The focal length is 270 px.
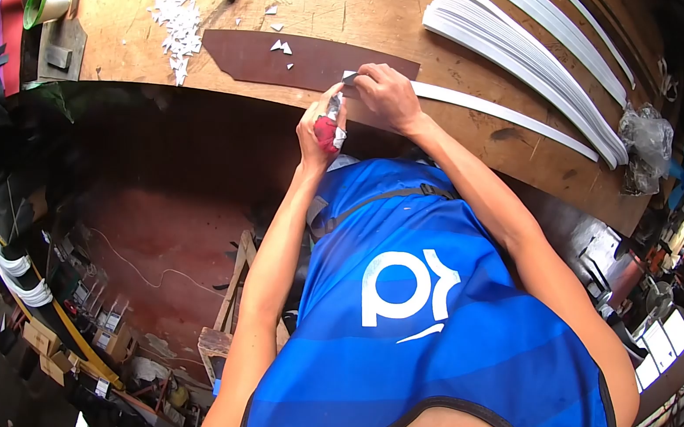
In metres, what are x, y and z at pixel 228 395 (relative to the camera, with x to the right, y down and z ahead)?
(-0.120, 0.194, 0.219)

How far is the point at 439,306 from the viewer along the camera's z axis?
0.817 feet

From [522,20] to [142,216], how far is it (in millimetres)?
2051

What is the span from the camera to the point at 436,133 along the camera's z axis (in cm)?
39.1

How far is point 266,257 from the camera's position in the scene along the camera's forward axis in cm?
38.1

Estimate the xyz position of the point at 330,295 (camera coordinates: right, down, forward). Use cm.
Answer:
(-1.1, 8.5, 27.0)

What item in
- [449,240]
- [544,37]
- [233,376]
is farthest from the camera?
[544,37]

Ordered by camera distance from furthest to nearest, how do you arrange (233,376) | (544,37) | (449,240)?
1. (544,37)
2. (449,240)
3. (233,376)

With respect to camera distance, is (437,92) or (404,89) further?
(437,92)

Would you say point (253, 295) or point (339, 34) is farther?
point (339, 34)

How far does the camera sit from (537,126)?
50.0cm

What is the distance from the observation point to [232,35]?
0.391 metres

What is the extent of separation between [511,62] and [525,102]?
0.113 meters

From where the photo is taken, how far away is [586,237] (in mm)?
1844

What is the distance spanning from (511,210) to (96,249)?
8.850 ft

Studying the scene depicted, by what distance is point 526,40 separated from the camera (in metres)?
0.383

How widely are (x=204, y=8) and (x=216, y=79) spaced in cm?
15.5

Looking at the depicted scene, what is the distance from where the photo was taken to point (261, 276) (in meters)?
0.364

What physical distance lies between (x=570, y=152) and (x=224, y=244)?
1.768m

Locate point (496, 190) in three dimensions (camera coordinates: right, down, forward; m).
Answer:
(0.211, -0.030, 0.324)

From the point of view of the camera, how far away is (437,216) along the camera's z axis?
33.6cm

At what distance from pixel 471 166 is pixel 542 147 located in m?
0.383
